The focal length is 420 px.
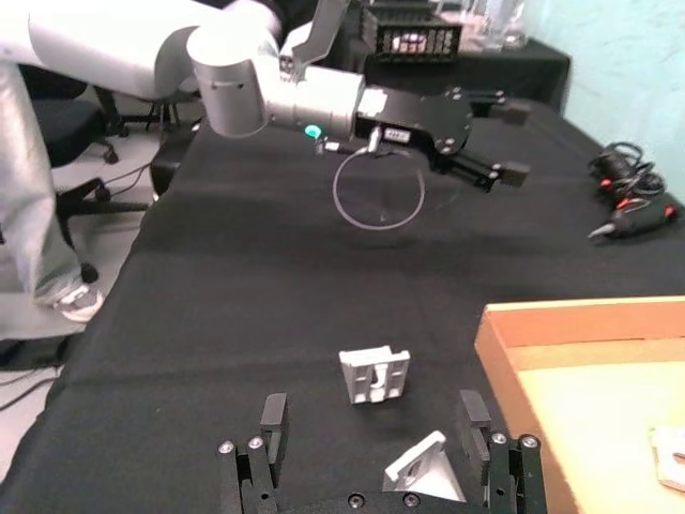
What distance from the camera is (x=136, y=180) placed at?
189.9cm

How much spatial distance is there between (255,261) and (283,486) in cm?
19.8

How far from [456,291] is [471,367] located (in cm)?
7.8

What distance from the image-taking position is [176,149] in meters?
1.62

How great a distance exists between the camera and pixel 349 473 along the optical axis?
23.4cm

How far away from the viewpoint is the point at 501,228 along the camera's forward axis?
1.421ft

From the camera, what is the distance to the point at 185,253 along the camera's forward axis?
1.262 ft

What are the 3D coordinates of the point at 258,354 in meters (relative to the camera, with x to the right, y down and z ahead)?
(-0.059, 0.068, 0.296)

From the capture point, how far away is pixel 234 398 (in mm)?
269

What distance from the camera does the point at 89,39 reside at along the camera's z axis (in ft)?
1.14

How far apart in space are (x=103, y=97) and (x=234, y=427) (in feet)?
4.73

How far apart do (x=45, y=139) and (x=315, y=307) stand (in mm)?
1185

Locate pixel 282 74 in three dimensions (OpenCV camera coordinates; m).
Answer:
(-0.049, -0.150, 0.343)

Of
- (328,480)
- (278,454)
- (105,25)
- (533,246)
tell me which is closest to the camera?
(278,454)

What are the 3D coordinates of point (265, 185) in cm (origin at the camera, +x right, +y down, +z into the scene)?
(-8.8, -8.4, 48.8)

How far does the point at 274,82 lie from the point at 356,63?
81.4 centimetres

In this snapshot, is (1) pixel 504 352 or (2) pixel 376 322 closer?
(1) pixel 504 352

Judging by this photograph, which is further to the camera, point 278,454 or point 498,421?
point 498,421

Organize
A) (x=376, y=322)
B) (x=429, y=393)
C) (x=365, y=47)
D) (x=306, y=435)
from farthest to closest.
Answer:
(x=365, y=47)
(x=376, y=322)
(x=429, y=393)
(x=306, y=435)

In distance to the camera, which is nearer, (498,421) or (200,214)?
(498,421)

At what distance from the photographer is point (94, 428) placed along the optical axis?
0.815 ft

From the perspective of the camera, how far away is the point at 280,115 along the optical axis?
360 millimetres

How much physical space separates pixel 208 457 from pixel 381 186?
1.121 feet
